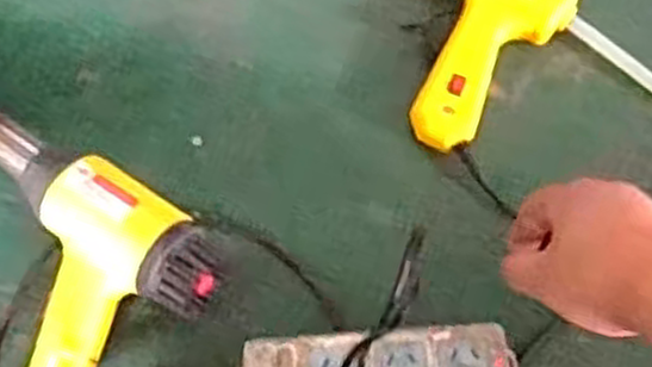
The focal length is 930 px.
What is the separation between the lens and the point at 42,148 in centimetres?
64.7

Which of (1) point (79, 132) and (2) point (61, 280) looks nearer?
(2) point (61, 280)

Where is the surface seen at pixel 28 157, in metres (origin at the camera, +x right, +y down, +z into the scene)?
(-0.205, -0.017, 0.649)

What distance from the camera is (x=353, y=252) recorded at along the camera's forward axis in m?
0.673

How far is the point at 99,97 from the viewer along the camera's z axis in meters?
0.711

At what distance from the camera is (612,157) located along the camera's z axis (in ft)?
2.221

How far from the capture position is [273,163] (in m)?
0.692

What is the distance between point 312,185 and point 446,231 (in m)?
0.105

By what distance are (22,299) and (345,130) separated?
0.261m

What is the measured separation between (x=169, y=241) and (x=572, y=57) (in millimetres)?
330

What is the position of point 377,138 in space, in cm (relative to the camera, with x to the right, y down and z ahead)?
(3.9, -3.3, 69.5)

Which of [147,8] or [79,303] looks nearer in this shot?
[79,303]

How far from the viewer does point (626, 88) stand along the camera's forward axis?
69.0cm

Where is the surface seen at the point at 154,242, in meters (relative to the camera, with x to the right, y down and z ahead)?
(-0.111, 0.038, 0.606)

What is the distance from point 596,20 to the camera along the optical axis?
719 mm

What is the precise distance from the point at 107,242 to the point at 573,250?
0.984 feet

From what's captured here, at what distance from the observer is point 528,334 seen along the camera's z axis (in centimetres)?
63.1

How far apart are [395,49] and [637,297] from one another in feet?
1.052

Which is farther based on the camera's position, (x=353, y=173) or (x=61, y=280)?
(x=353, y=173)

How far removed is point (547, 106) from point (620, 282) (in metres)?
0.257

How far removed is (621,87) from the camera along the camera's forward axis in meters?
0.689
